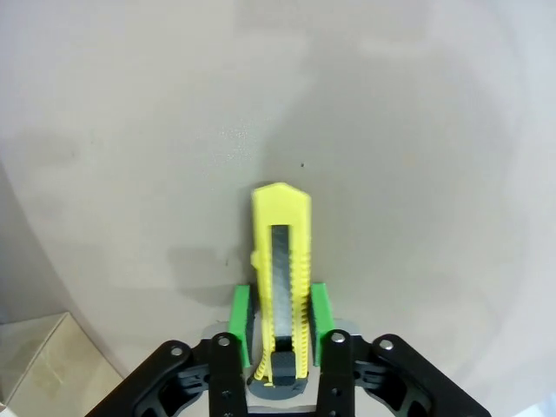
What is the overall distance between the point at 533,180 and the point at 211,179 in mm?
174

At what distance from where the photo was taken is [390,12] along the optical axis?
106 mm

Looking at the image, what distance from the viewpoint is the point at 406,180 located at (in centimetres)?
13.6

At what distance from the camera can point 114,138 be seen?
127mm

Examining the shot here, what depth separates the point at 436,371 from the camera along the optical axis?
0.272 ft

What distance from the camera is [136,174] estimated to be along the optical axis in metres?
0.134

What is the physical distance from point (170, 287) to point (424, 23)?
17.8cm

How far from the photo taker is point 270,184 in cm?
13.6

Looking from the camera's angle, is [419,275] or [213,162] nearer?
[213,162]

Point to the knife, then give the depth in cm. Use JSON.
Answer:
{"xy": [282, 261], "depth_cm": 14.3}

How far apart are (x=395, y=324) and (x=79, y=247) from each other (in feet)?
0.615

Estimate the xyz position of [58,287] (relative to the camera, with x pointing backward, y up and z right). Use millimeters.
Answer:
(-161, -46, -139)

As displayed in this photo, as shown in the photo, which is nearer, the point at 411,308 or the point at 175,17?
the point at 175,17

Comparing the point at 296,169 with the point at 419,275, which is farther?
the point at 419,275

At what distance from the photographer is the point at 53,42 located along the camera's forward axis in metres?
0.106

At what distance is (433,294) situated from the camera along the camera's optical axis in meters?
0.164

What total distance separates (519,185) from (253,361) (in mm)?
187

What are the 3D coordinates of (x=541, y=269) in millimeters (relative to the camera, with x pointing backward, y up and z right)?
(-161, -39, 183)
